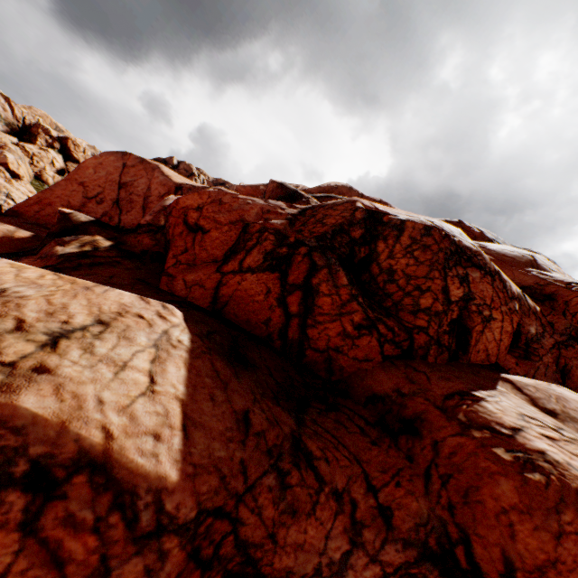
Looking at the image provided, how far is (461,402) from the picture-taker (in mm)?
9039

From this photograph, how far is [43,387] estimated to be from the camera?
4.46 metres

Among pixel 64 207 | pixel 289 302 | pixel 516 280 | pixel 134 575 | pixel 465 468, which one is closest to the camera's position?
pixel 134 575

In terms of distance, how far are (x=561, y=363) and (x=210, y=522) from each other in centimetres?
1882

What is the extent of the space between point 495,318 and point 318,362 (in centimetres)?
808

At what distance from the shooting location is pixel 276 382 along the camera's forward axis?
8398mm

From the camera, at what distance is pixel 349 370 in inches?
432

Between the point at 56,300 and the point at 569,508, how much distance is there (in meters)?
12.0

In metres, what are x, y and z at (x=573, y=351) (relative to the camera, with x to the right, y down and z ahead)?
(15.63, 3.45, 15.90)

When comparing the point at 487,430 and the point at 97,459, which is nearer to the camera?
the point at 97,459

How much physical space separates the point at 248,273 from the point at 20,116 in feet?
209

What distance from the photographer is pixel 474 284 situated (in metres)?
12.2

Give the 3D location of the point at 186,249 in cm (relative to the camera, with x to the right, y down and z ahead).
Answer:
(-517, -198, 1459)

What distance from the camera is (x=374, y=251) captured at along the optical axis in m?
12.6

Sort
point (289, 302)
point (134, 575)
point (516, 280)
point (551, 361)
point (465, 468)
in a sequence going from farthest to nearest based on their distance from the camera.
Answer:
point (516, 280), point (551, 361), point (289, 302), point (465, 468), point (134, 575)

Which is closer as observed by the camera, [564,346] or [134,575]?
[134,575]

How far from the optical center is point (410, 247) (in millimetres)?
12289

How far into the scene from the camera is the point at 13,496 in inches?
153

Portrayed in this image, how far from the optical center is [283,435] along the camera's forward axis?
674 centimetres

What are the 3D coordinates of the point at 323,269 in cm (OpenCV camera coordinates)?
(135, -75, 1120)

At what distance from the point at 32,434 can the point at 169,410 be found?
1976mm

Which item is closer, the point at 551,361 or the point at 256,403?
the point at 256,403

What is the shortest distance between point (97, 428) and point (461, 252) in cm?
1364
